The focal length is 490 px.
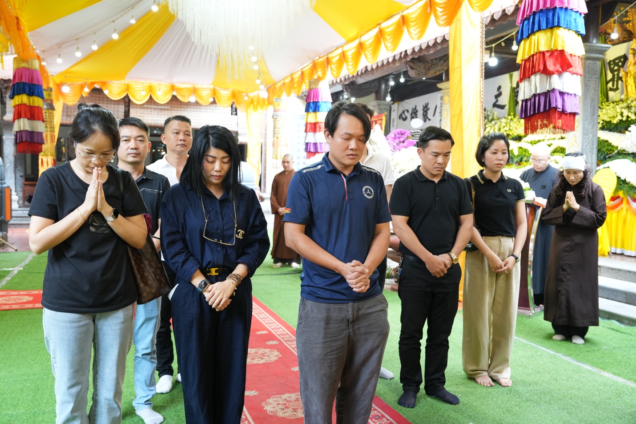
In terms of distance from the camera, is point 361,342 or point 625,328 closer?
point 361,342

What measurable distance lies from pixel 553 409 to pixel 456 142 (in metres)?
2.84

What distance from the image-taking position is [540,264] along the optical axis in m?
5.03

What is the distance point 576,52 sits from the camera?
3.78 metres

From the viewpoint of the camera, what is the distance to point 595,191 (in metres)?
3.90

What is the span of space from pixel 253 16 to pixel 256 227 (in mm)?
4919

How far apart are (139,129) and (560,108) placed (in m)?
3.10

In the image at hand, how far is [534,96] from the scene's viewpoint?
156 inches

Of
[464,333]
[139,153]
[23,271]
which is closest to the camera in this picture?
[139,153]

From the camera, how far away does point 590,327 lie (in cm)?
435

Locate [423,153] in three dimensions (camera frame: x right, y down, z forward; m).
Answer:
(0.58, -0.32, 2.70)

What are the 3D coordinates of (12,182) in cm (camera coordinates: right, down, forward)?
(-751, -73, 1212)

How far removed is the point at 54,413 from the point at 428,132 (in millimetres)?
2399

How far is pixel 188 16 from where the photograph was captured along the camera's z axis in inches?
245

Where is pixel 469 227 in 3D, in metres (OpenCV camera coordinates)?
(0.84, 0.08, 2.74)

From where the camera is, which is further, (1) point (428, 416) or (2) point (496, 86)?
(2) point (496, 86)

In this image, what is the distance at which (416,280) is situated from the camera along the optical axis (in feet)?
8.87

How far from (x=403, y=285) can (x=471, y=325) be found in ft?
1.98

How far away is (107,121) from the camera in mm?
1742

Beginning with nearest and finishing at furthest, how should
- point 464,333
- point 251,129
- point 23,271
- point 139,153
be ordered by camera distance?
point 139,153
point 464,333
point 23,271
point 251,129

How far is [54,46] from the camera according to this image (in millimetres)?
7953

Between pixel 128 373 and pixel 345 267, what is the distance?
1.99 metres

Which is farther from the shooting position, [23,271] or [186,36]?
[186,36]
